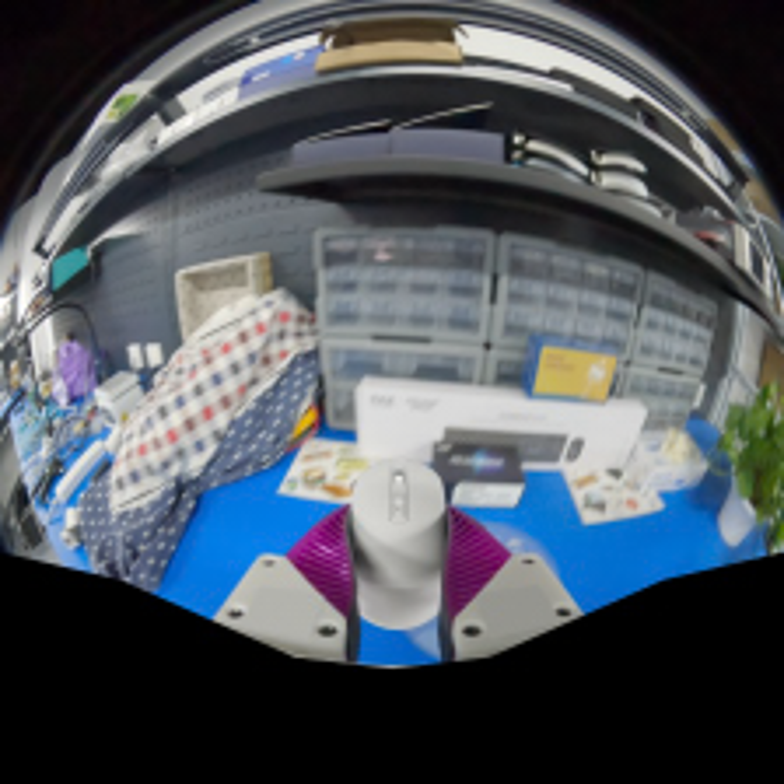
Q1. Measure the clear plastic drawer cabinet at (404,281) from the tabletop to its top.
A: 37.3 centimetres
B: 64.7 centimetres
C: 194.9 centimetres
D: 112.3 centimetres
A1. A

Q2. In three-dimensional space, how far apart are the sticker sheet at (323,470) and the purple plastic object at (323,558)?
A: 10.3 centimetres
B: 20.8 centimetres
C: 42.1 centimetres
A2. C

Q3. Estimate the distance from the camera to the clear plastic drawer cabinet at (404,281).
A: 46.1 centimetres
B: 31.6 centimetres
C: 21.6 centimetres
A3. A

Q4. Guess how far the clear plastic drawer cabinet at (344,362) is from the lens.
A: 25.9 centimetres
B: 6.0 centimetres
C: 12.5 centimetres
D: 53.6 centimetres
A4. D

